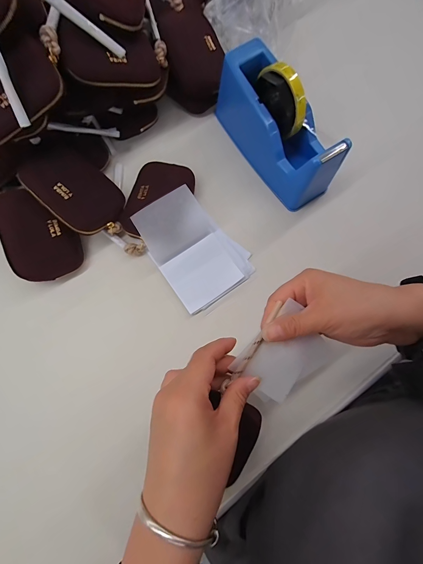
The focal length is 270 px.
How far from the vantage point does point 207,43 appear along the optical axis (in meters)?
0.379

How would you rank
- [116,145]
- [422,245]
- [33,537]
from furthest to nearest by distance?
[422,245] → [33,537] → [116,145]

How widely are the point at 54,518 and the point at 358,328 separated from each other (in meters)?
0.687

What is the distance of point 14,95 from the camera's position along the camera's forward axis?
0.896 feet

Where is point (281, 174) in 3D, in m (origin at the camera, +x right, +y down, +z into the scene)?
(0.095, -0.145, 0.365)

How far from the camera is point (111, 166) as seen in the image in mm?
398

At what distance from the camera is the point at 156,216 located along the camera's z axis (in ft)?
1.137

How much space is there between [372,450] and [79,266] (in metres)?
0.374

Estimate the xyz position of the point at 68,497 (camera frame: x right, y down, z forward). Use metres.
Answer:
(-0.295, 0.444, 0.556)

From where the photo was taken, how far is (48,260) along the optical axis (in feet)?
1.117

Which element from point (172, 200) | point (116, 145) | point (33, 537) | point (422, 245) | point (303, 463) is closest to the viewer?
point (303, 463)

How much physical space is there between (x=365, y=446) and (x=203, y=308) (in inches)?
8.57

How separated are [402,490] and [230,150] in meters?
0.439

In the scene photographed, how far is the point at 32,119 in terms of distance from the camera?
0.943 feet

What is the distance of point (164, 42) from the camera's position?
0.364 meters

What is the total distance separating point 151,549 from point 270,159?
40.8cm

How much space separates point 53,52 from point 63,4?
0.049 metres

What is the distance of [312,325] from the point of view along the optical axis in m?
0.229

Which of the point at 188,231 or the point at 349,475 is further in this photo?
the point at 188,231

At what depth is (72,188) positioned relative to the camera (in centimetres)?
33.8

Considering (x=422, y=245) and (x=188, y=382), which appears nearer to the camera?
(x=188, y=382)

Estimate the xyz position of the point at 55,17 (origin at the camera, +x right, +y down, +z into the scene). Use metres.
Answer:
(-0.170, -0.289, 0.295)

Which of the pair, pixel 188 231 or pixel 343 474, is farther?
pixel 188 231
